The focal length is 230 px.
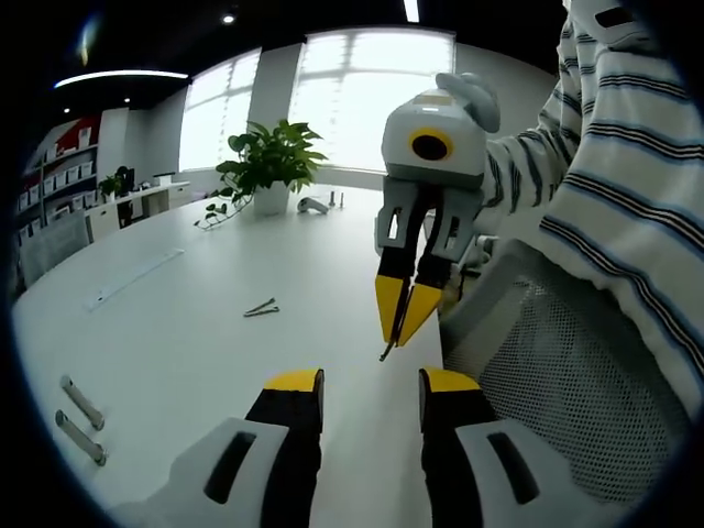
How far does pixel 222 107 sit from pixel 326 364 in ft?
12.43

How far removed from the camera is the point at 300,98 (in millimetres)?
2070

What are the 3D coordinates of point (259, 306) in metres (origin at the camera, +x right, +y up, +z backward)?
(-0.156, -0.054, -0.306)

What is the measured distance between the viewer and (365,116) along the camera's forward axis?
2072 millimetres

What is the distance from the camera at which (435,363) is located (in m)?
0.25

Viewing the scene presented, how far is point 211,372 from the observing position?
189mm

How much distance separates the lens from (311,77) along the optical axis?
194.6 centimetres

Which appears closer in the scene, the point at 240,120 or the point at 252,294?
the point at 252,294

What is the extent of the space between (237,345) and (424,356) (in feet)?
0.74

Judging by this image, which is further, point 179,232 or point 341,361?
point 179,232

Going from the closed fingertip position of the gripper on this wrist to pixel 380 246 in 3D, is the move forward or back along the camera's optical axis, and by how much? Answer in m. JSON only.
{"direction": "forward", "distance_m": 0.056}

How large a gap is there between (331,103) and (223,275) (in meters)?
2.48

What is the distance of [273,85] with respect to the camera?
200.1cm

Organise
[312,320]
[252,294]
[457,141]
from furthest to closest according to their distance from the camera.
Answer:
[252,294]
[312,320]
[457,141]

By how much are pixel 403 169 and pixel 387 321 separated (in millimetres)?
111

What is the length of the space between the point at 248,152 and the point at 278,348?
2.492 ft

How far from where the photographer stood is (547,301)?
18.8cm

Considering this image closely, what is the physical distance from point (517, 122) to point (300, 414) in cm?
267.4

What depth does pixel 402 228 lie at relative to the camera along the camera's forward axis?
0.557 ft

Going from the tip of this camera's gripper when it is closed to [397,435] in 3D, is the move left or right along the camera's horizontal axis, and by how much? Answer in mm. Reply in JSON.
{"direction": "right", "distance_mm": 23}

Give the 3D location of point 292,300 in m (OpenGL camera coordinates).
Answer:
(-0.114, -0.048, -0.336)

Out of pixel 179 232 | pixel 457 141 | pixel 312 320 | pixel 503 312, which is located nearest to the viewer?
pixel 457 141

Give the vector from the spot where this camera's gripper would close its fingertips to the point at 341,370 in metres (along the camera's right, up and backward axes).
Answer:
(-0.031, -0.050, -0.115)

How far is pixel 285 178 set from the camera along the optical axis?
70.8 centimetres

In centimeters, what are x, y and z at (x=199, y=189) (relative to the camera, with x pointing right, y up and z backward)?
(-258.0, 121.4, -273.8)

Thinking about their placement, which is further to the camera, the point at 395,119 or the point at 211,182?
the point at 211,182

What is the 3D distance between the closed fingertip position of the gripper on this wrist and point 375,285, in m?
0.07
